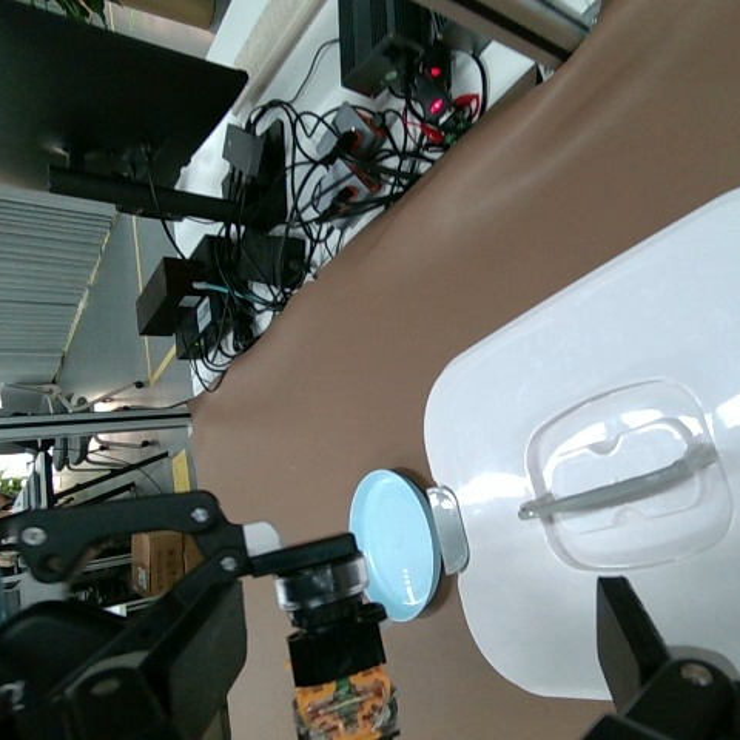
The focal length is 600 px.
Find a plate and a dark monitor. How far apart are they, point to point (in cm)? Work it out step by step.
Plate: pixel (392, 531), depth ≈ 73.2 cm
Dark monitor: pixel (63, 93), depth ≈ 77.8 cm
Gap in the image plane ≈ 71.3 cm
Depth gap = 77.8 − 73.2 = 4.6 cm
Straight-line distance = √(gap in the image plane² + depth gap²) = √(71.3² + 4.6²) = 71.4 cm
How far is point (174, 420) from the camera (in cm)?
134.8
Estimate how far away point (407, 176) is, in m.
0.728
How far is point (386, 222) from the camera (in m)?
0.759
